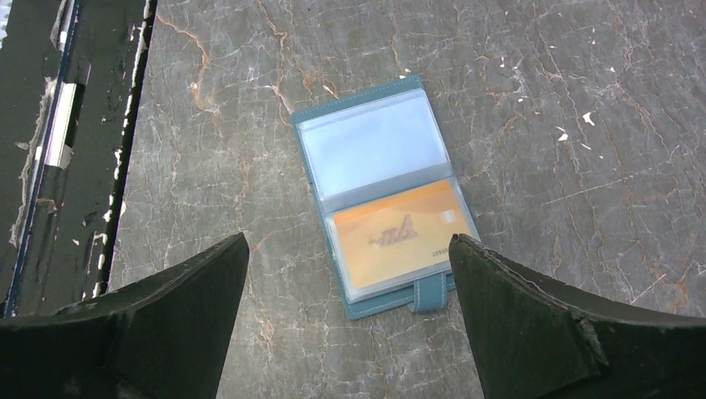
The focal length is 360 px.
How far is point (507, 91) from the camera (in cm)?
27.6
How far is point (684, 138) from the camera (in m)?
0.26
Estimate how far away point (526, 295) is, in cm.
8.5
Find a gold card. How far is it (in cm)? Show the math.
Pixel: (395, 230)
Opposite edges: (343, 252), (464, 213)
Size in pixels = √((464 - 343)² + (252 - 213)²) = 127 px
Physical size ≈ 8.6 cm
Distance from the camera = focal length × physical size / size in pixels = 360 × 8.6 / 127 = 24.4 cm
